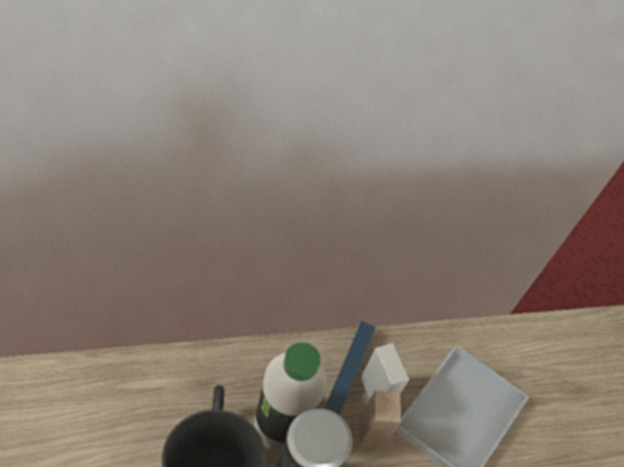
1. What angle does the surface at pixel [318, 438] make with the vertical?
Approx. 90°.
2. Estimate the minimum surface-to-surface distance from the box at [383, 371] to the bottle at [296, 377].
Approx. 6.4 centimeters.
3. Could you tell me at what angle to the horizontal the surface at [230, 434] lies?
Approx. 85°.
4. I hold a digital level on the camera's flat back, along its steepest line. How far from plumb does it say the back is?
Approx. 57°.
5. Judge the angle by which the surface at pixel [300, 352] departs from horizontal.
Approx. 0°.
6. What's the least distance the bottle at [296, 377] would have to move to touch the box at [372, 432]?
Approx. 4.9 centimeters.
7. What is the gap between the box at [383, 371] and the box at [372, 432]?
Approx. 0.8 centimeters.
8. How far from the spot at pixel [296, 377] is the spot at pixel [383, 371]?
Approx. 12.5 centimeters.
